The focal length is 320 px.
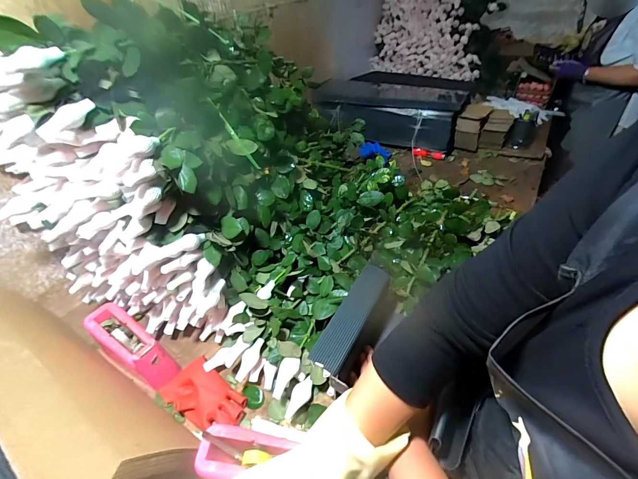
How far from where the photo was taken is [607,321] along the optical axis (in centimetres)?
19.7

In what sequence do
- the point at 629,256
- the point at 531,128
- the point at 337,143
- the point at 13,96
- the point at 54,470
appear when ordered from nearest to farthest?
the point at 629,256 < the point at 54,470 < the point at 13,96 < the point at 337,143 < the point at 531,128

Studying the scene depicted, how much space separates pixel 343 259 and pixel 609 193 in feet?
1.75

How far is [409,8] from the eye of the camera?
1.73 m

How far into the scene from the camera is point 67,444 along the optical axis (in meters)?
0.39

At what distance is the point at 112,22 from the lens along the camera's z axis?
552 millimetres

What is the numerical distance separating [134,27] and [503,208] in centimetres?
103.1

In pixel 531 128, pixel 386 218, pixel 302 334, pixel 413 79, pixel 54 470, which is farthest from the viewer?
pixel 413 79

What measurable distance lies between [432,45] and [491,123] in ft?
2.46

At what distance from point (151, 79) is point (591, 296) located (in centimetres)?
65.2

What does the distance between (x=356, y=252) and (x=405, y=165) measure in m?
0.65

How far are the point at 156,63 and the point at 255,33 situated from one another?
338mm

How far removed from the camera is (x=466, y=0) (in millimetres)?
1716

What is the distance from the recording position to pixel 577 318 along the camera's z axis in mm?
217

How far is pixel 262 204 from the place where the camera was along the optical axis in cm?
72.0

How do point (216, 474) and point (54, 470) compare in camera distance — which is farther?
point (216, 474)

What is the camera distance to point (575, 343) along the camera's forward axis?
0.706 ft

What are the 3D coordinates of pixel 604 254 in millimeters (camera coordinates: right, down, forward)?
(187, 10, 210)

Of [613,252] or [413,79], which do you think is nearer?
[613,252]

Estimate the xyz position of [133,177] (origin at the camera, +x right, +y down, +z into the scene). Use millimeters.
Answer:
(-270, -91, 468)

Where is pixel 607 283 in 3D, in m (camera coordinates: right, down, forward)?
(0.183, 0.028, 0.204)

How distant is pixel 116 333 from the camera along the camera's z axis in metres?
0.64

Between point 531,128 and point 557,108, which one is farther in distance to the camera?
point 557,108
